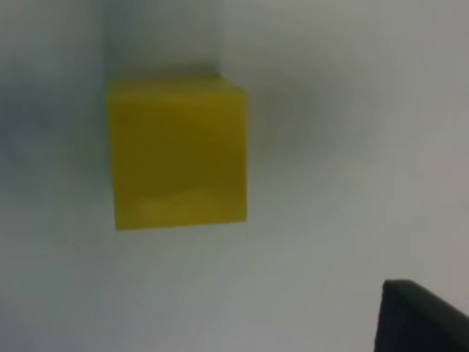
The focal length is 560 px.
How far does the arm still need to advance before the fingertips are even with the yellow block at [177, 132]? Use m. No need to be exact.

About 0.05 m

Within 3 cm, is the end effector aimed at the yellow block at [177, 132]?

Yes

